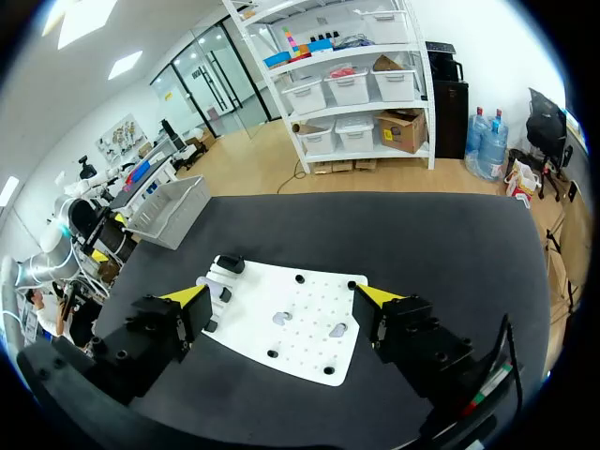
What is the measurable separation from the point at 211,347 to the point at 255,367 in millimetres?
92

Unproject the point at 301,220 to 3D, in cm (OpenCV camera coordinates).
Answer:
(2.5, 0.4, 38.6)

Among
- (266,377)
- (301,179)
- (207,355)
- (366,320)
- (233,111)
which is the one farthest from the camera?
(233,111)

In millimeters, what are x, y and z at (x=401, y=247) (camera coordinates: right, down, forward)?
(174, 44, 268)

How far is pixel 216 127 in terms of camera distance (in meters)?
4.02

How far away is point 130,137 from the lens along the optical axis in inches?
128.57

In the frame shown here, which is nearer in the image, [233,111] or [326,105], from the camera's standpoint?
[326,105]

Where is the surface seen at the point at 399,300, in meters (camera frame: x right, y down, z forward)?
(0.050, 0.037, 0.073)

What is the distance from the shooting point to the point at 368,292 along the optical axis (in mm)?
87

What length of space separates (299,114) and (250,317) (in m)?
1.47

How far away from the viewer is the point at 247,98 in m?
3.25

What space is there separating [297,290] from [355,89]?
52.00 inches

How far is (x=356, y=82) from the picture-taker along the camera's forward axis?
101.9 cm

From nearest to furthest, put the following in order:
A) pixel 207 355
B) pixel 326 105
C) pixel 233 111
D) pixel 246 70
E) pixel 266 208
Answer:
pixel 207 355 < pixel 266 208 < pixel 326 105 < pixel 246 70 < pixel 233 111

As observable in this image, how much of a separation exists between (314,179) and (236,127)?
303.8cm

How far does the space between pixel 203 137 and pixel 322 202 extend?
14.098ft

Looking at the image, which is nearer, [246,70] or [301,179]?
[301,179]

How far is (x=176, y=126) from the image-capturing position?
13.813ft

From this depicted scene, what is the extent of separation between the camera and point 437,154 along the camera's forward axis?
1.33m

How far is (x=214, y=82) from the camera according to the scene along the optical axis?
3.13 m

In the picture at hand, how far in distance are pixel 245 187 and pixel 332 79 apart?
142.2 centimetres

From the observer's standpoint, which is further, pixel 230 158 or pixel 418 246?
pixel 230 158

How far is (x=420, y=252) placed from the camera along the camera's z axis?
248mm
